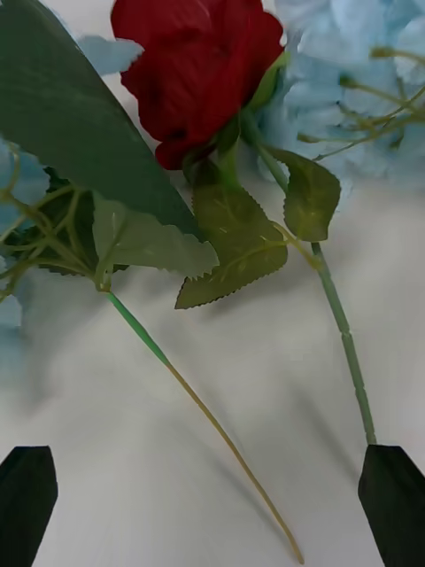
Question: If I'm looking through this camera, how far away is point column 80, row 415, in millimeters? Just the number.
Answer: 193

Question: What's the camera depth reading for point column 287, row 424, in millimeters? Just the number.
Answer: 212

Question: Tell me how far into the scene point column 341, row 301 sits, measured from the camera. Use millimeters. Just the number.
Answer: 219

